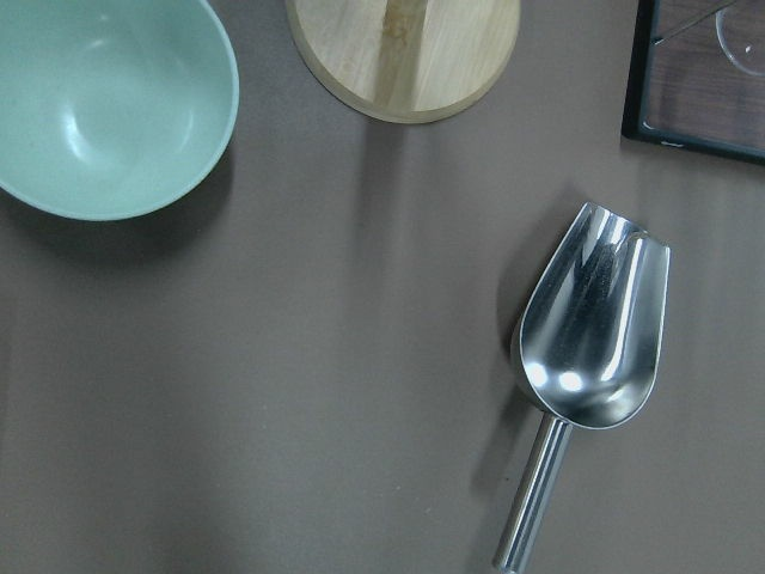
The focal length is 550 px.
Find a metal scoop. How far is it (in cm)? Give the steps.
Location: (593, 329)
Edge pixels: (519, 384), (644, 403)
Size in pixels = √((644 − 519)² + (403 − 384)²) = 126 px
Real size ≈ 8.1 cm
Depth = focal length × real size ÷ size in pixels = 550 × 8.1 ÷ 126 = 35.4 cm
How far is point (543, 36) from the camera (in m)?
0.369
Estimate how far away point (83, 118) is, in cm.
31.1
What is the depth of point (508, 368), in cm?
36.9
